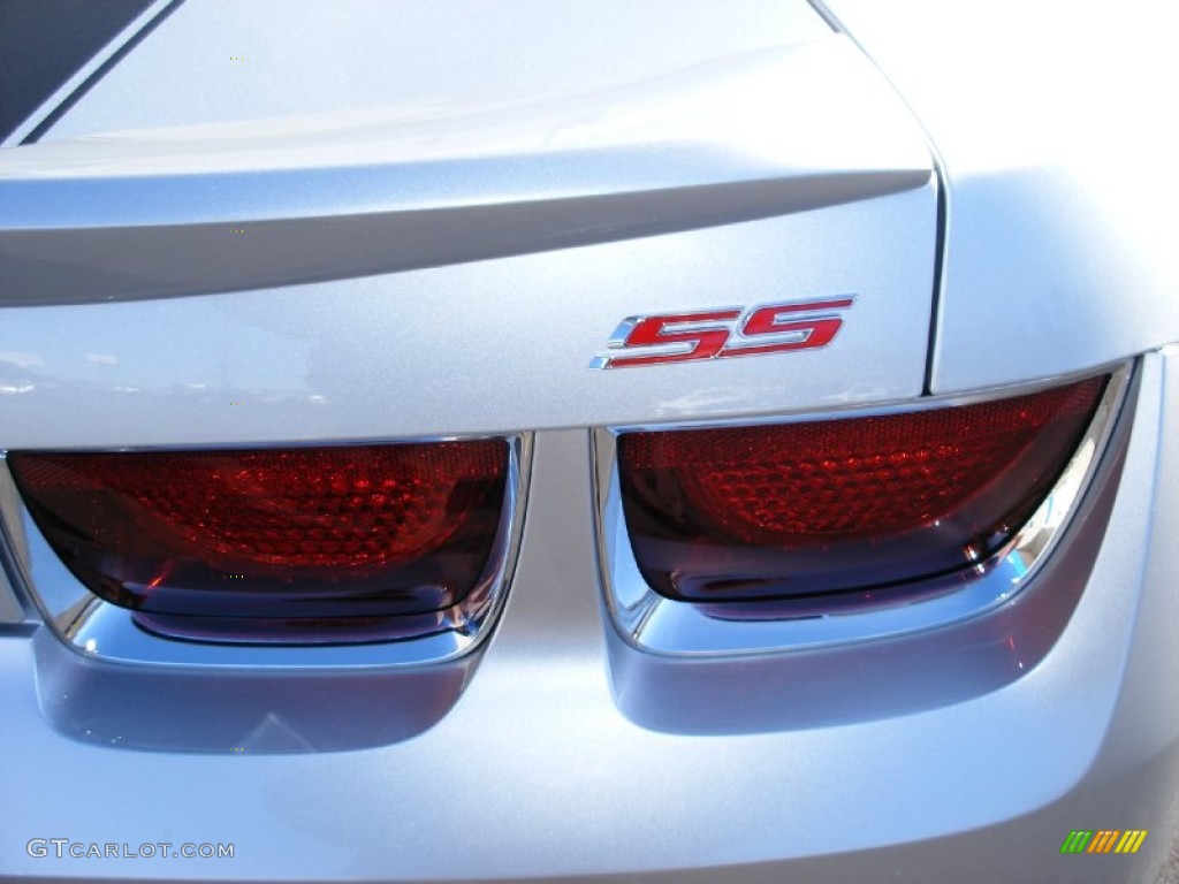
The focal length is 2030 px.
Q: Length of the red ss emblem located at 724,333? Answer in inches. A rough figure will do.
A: 4 inches
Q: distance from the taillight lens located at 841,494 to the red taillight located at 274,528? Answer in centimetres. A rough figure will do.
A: 26 centimetres
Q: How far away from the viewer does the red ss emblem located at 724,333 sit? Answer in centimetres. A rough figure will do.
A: 86 centimetres
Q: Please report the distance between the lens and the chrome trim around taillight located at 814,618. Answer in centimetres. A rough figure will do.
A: 96 centimetres
